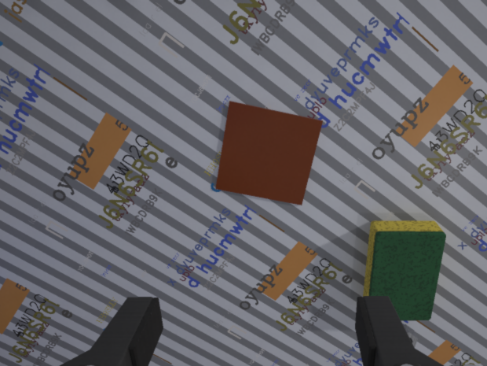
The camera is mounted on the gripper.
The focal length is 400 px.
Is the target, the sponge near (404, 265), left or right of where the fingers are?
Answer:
right
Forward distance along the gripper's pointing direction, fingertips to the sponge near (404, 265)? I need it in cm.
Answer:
23.8
